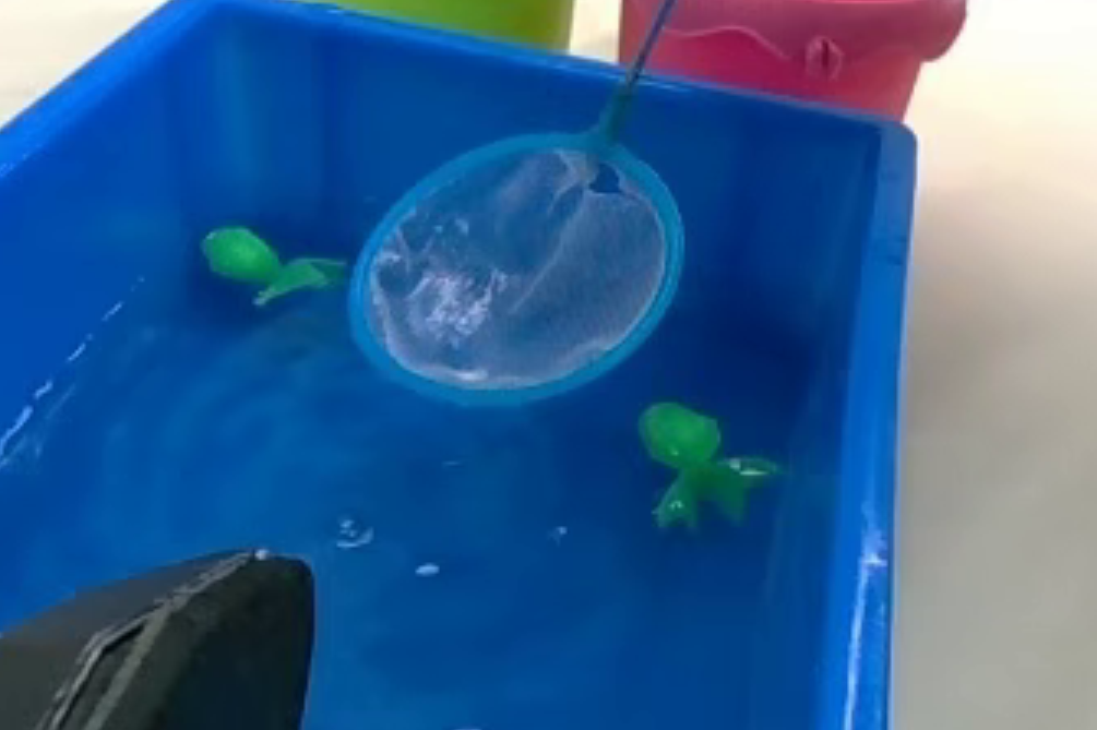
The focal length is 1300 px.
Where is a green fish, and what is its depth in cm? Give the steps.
Location: (679, 437)
Endpoints: (643, 441), (741, 512)
Apparent size = √((741 − 643)² + (512 − 441)²) = 121 px
Real size ≈ 3.0 cm
Depth = focal length × real size ÷ apparent size = 1300 × 3.0 ÷ 121 = 32.2 cm
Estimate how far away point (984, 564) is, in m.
0.319
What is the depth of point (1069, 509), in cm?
35.1
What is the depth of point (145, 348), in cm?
31.6
